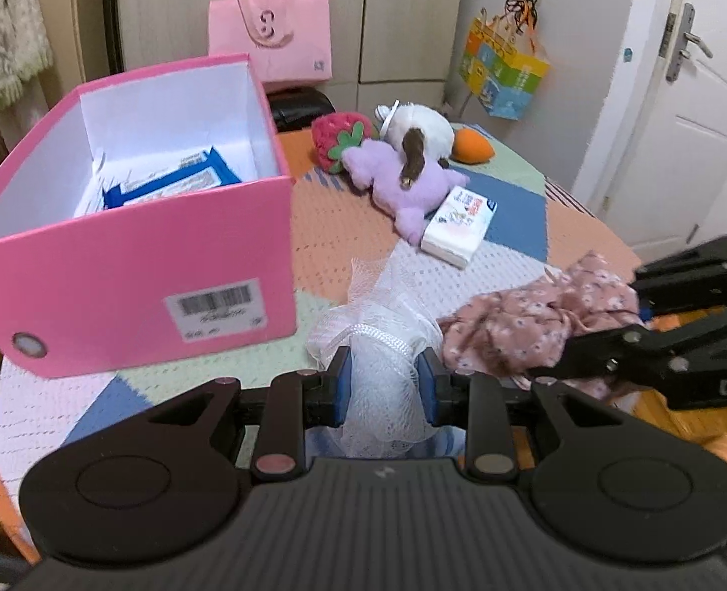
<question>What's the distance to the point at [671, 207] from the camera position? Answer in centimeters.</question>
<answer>Around 90.4 cm.</answer>
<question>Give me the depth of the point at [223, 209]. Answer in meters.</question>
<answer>Maybe 0.143 m.</answer>
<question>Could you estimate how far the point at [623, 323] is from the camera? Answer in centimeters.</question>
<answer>I'd estimate 12.8 cm.</answer>
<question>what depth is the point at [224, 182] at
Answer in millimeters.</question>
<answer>It's about 300 mm away.</answer>
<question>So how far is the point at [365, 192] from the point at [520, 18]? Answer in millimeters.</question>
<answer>Roughly 821 mm in a straight line.</answer>
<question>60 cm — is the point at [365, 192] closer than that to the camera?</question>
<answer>Yes</answer>
